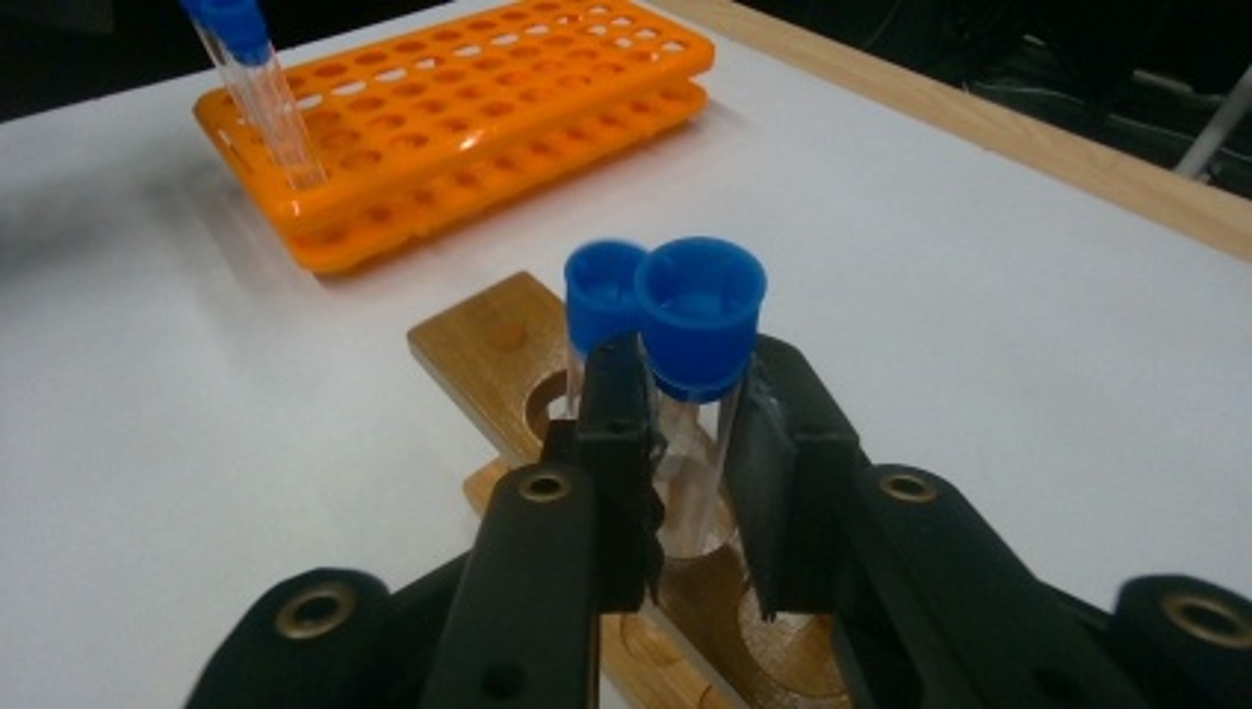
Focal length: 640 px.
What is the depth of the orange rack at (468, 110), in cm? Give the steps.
Physical size: about 23.7 cm
Edge pixels: (247, 190), (710, 47)
Size in pixels = sqrt((710 - 247)^2 + (190 - 47)^2) = 485 px
Depth = focal length * physical size / size in pixels = 640 * 23.7 / 485 = 31.3 cm
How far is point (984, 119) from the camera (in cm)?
42.4
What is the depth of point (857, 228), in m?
0.315
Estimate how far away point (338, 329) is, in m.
0.271
